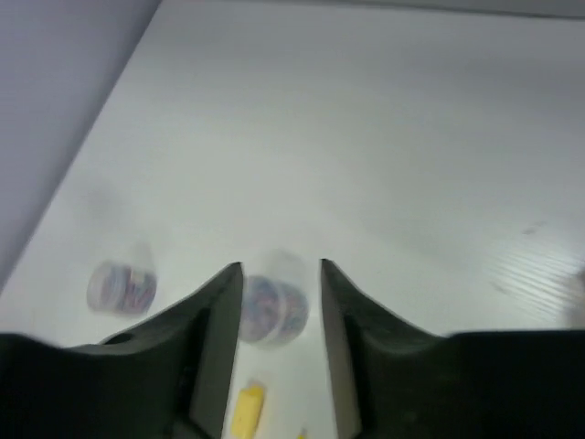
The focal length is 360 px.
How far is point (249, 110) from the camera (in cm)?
46.4
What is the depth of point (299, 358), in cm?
33.7
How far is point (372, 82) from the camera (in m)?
0.395
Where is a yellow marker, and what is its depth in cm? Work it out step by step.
Location: (250, 398)
Endpoints: (236, 408), (260, 414)
Apparent size = √((260 − 236)² + (414 − 408)²) = 25 px
Actual size ≈ 2.3 cm
Distance = focal length × actual size ÷ apparent size = 360 × 2.3 ÷ 25 = 33.1 cm
